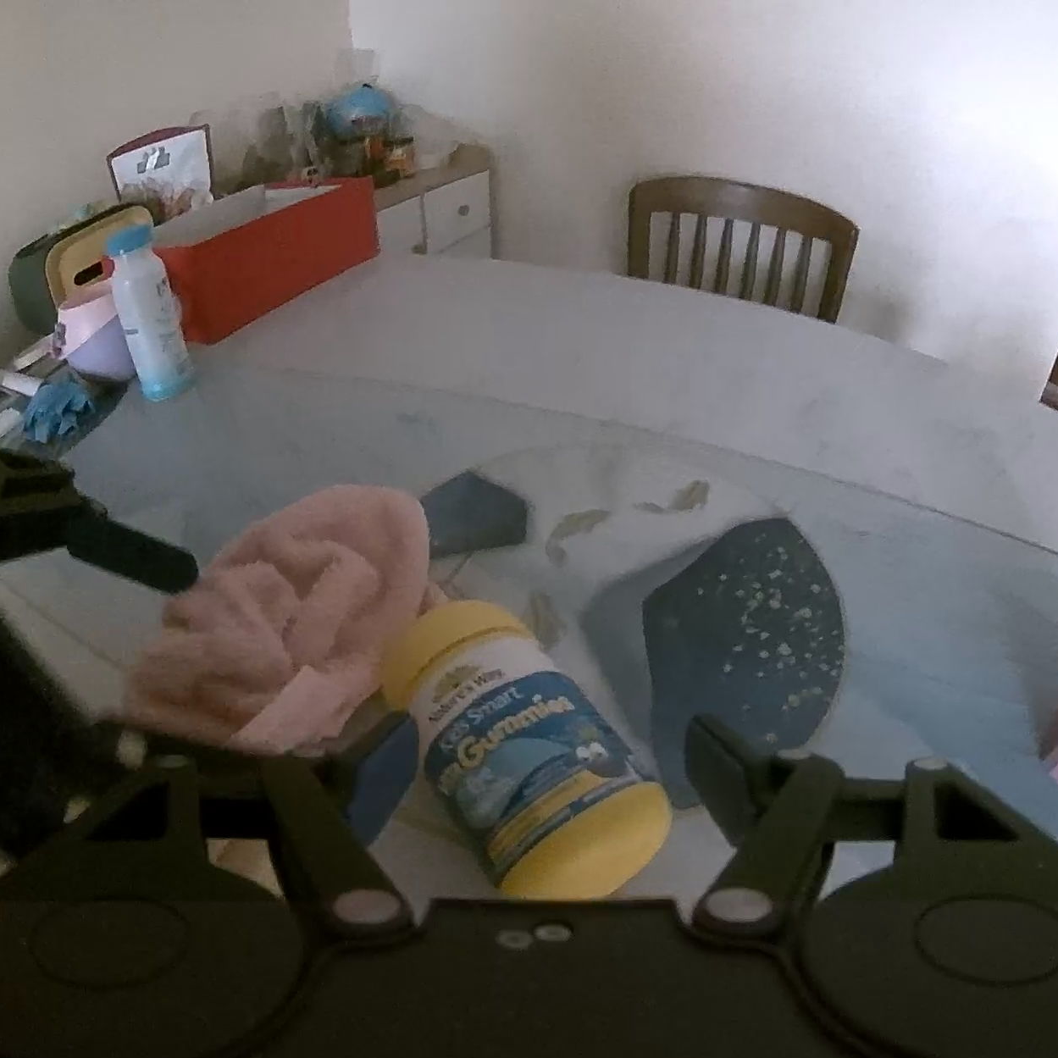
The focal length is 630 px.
Q1. Wider than 130 millimetres? I mean the container seen at (561, 812). Answer in JSON.
A1. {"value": false}

Q2. From where the camera stands, is the white bottle or the red box closer? Answer in JSON.
A2. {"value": "white bottle"}

Q3. What depth does the camera see the towel seen at (264, 656) at, in mm? Answer in JSON.
A3. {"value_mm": 196}

